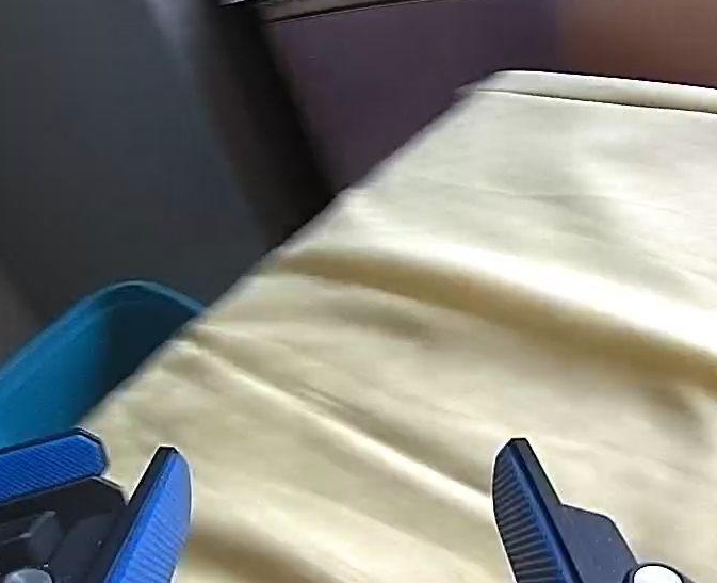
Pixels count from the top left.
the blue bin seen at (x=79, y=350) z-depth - 18.1 inches
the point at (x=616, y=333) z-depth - 8.6 inches
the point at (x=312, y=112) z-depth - 29.5 inches
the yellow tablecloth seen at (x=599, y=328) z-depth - 8.8 inches
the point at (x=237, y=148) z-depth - 29.3 inches
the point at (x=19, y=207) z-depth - 44.1 inches
